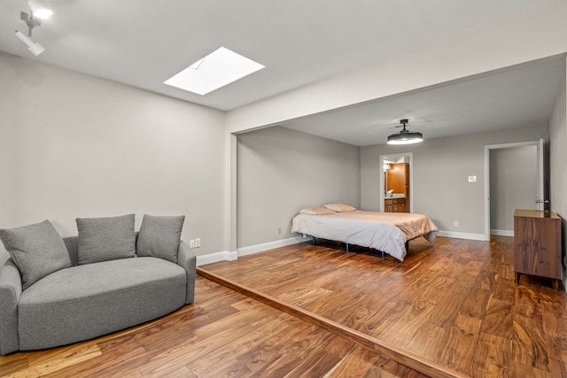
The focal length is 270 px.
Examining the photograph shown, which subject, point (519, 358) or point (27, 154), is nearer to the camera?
point (519, 358)

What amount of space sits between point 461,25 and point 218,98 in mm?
2756

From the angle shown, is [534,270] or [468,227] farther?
[468,227]

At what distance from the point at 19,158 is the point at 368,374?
3.48m

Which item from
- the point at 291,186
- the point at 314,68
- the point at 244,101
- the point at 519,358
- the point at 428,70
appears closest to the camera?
the point at 519,358

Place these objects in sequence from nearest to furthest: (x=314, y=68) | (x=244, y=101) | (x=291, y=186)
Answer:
(x=314, y=68) → (x=244, y=101) → (x=291, y=186)

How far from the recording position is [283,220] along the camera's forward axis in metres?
5.20

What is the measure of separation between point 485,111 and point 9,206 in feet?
20.0

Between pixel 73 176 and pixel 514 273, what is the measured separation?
17.5 ft

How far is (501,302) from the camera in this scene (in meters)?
2.59

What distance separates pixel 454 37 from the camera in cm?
213

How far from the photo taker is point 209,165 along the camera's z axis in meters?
4.06

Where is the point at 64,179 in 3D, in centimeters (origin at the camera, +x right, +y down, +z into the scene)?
(-229, -10, 280)

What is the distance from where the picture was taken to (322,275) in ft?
11.3

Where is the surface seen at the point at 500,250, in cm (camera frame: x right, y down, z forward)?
(382, 108, 473)

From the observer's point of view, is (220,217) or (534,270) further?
(220,217)

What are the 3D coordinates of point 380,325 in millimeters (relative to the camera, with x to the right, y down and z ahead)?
(788, 1108, 2184)

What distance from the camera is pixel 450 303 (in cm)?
260

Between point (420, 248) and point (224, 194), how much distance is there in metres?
3.65

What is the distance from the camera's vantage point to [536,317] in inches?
89.8

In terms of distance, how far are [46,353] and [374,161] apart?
23.0 feet

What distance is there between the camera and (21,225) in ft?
8.41

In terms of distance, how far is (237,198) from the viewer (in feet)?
14.6
